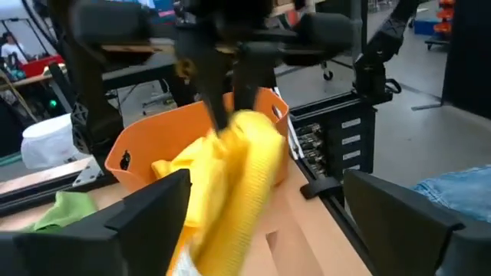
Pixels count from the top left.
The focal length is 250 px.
Operator: After going 9 cm forward, am I still short of the yellow towel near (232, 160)? (Y/N)
Robot: N
Operator: If the gripper were to line up with the yellow towel, would it shift left or right?
Robot: left
